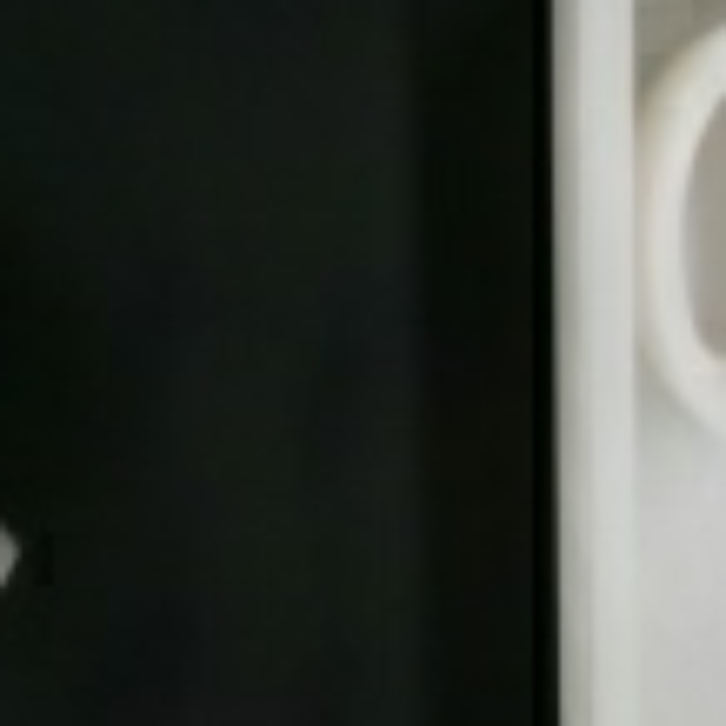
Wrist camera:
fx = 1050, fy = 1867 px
Operator: What distance separates the spot at (109,156) from the camera? Answer in a sentence.
Robot: Seen from the camera, the spot at (109,156) lies at a depth of 16.7 centimeters.
Operator: Which is further into the scene, the spot at (722,123) or the spot at (622,269)? Answer in a sentence.
Robot: Seen from the camera, of the spot at (722,123) and the spot at (622,269) the further one is the spot at (722,123).
Operator: Is it more than 11 centimeters from the camera to the spot at (562,382)?
Robot: yes
Operator: What depth would a depth sensor at the camera report for the spot at (509,709)? Answer in a sentence.
Robot: The spot at (509,709) has a depth from the camera of 16.9 centimeters.
